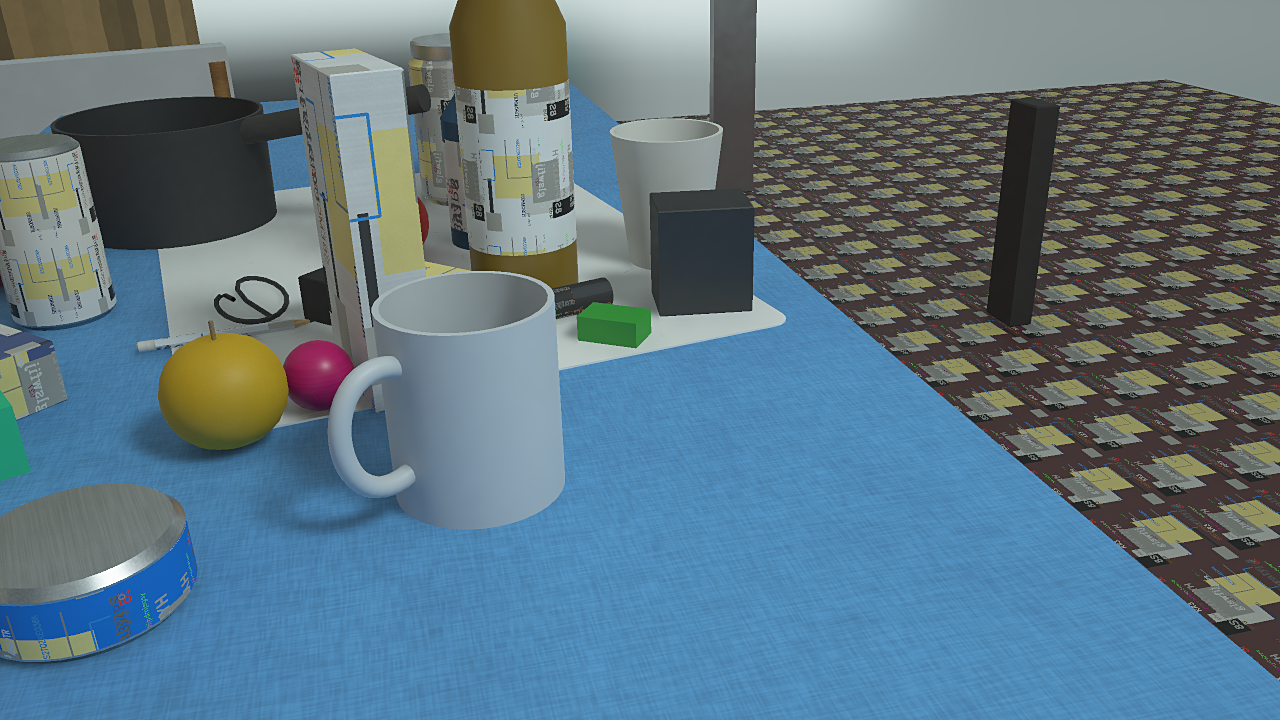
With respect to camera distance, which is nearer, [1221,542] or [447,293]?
[447,293]

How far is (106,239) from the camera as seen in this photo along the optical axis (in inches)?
35.22

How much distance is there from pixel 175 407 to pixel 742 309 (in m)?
0.363

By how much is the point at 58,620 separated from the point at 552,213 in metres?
0.409

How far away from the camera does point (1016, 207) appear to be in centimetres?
272.8

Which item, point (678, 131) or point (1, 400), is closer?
point (1, 400)

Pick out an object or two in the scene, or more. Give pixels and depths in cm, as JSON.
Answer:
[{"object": "pencil", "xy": [242, 330], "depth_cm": 70.9}, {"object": "can", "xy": [50, 235], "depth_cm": 70.9}]

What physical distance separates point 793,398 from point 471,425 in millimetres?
213

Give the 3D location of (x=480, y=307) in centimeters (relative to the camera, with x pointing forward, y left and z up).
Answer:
(53.7, 8.0, 2.6)

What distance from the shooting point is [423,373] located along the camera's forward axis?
46.6 centimetres

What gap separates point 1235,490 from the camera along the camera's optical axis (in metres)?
2.066

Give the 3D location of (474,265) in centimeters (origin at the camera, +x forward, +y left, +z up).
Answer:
(75.1, 11.5, 6.6)

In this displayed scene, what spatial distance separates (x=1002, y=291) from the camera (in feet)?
9.310

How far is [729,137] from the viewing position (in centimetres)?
399.9

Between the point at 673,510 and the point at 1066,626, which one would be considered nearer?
the point at 1066,626

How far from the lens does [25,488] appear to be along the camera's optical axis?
1.772 feet

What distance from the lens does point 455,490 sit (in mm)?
488

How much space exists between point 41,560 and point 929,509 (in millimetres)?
378
